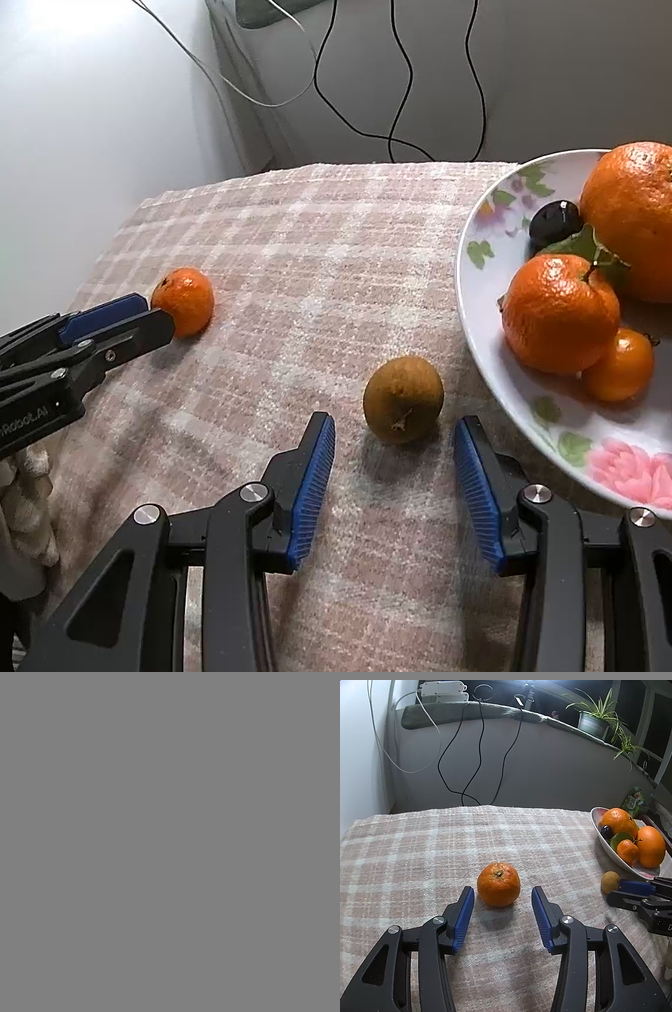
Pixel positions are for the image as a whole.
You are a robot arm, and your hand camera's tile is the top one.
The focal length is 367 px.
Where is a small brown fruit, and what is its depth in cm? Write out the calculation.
Position in the image: (403, 399)
Edge pixels: (394, 358), (413, 441)
Size in the image = sqrt((413 - 394)^2 + (441 - 358)^2) = 85 px
Physical size ≈ 2.9 cm
Distance from the camera = focal length * physical size / size in the image = 367 * 2.9 / 85 = 12.5 cm
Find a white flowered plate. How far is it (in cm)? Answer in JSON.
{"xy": [654, 479], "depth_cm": 7.8}
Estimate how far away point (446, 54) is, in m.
0.37
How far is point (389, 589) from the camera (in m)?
0.10
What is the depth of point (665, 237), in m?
0.10
